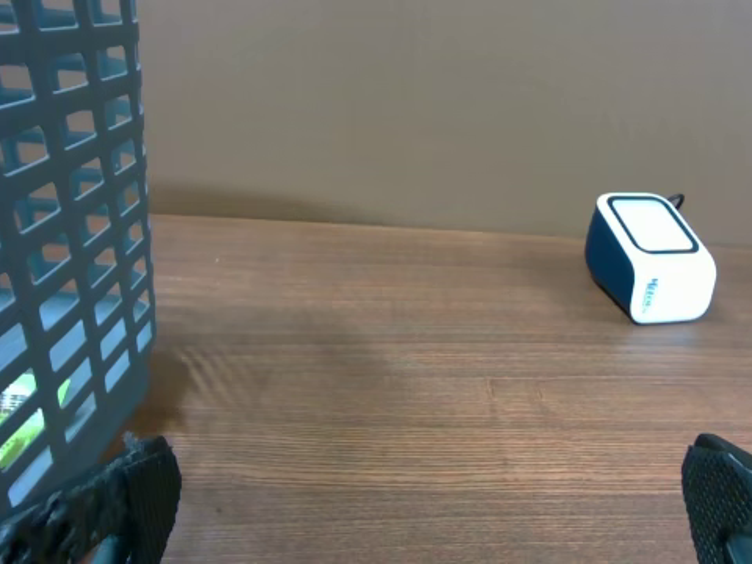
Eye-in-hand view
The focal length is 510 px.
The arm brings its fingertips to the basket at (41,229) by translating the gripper 16.1 centimetres left, 0.1 centimetres up and 12.5 centimetres forward.
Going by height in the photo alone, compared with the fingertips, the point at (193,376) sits higher.
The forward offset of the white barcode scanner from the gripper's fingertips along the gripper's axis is 35.0 centimetres.
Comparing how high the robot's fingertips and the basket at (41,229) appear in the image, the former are lower.
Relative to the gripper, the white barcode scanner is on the right.
